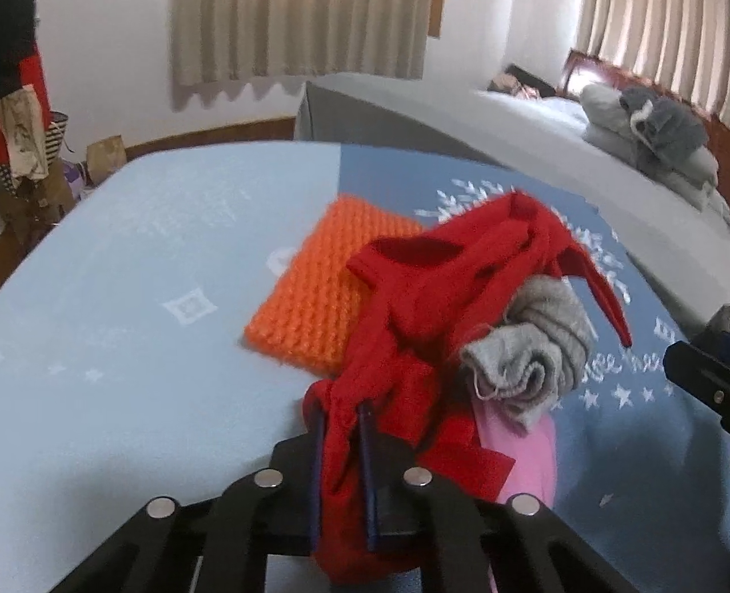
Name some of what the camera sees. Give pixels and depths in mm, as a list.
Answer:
- crumpled garment (455, 285): 140 mm
- red cloth (414, 342): 136 mm
- rolled sock (529, 353): 119 mm
- knitted mat (323, 285): 176 mm

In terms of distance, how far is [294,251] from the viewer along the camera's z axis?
0.223 metres

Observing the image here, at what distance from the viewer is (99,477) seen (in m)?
0.097

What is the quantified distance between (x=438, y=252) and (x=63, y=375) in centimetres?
20.0

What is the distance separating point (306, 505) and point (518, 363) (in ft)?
0.284

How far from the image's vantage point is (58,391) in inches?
4.72

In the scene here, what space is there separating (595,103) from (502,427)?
5.842ft

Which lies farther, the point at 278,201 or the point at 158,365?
the point at 278,201

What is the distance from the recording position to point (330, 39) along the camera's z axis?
1.597m

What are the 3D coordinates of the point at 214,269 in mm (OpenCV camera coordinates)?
(-93, -18, 203)

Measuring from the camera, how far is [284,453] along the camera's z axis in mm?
85

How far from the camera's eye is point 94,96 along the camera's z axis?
3.926 feet

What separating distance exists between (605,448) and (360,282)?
0.513ft

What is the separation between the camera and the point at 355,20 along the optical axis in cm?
157.3

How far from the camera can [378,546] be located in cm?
6.0

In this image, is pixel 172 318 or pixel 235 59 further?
pixel 235 59

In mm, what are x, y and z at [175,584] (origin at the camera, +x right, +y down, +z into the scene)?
(-37, 57, 44)

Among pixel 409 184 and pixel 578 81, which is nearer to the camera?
pixel 409 184
